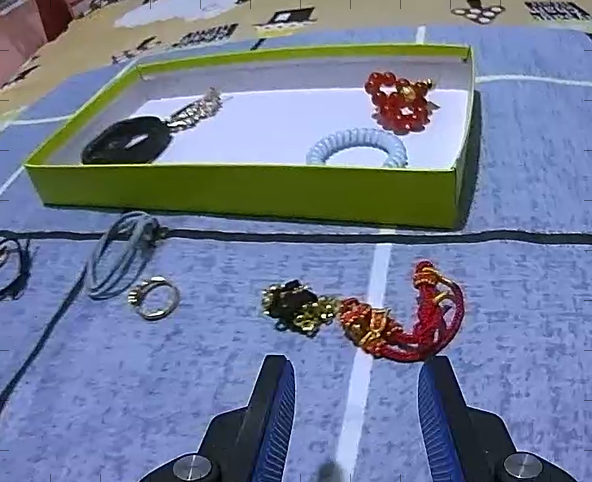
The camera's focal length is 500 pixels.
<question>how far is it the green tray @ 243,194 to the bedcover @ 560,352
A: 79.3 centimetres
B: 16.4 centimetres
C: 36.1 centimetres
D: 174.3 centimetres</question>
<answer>B</answer>
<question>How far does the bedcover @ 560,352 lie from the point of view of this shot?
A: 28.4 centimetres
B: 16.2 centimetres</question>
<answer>B</answer>
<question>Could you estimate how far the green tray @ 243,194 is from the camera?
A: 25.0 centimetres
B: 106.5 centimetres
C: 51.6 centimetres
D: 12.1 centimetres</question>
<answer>A</answer>
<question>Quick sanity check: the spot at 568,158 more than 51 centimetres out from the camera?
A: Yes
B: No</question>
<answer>B</answer>
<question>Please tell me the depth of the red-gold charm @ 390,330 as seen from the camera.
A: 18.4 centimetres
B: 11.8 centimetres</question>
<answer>A</answer>
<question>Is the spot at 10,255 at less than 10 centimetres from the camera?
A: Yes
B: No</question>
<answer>B</answer>
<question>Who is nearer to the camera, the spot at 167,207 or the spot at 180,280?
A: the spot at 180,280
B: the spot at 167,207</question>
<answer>A</answer>
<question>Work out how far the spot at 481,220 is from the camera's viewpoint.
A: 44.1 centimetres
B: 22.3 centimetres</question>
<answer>B</answer>
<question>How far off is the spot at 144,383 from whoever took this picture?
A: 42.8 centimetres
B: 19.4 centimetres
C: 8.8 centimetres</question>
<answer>B</answer>
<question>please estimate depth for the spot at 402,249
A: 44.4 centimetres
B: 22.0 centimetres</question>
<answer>B</answer>
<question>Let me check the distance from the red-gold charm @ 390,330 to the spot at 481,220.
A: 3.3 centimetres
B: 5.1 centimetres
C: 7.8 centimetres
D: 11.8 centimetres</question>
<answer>C</answer>
